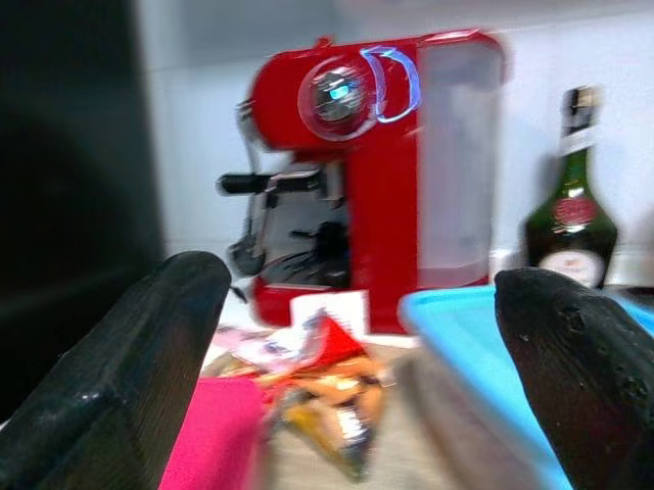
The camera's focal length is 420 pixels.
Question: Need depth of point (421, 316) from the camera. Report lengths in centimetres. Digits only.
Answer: 22.2

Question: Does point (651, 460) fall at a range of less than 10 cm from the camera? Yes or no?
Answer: Yes

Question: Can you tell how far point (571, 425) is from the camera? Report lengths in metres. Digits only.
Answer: 0.071

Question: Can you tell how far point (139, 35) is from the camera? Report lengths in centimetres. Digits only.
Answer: 62.1

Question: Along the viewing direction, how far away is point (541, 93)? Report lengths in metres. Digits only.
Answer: 0.511

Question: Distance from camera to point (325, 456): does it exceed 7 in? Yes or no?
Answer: Yes

